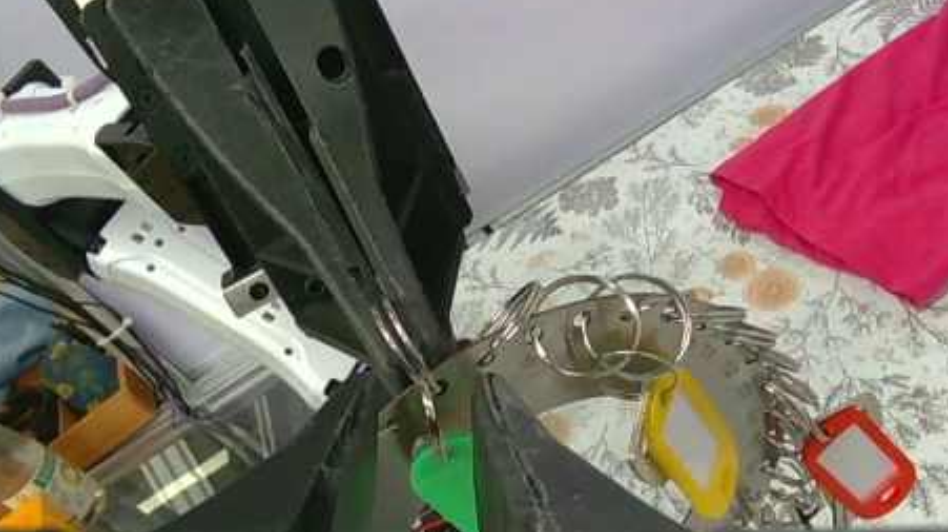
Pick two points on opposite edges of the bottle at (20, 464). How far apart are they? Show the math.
True size ≈ 6.2 cm
Edge pixels: (1, 501), (34, 440)
Size in pixels = sqrt((34 - 1)^2 + (501 - 440)^2) = 69 px
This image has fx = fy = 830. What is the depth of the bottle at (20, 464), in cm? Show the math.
Distance from the camera = focal length * true size / size in pixels = 830 * 6.2 / 69 = 74.6 cm
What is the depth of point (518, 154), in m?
0.867
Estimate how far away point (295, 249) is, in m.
0.213
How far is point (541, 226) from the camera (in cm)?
79.3
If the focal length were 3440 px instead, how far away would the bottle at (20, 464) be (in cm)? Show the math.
Distance from the camera = focal length * true size / size in pixels = 3440 * 6.2 / 69 = 309.1 cm
